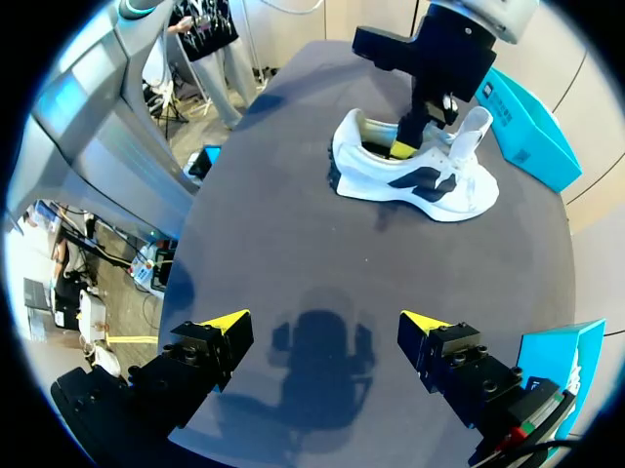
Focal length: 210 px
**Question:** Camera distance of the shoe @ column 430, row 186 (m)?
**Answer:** 0.242 m

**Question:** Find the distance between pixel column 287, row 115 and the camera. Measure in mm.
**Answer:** 373 mm

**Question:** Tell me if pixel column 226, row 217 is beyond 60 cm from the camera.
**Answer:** No

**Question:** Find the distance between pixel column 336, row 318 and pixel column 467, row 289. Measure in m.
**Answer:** 0.204 m

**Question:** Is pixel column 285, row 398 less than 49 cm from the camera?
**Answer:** Yes

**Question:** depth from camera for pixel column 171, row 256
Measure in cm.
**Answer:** 73.4 cm

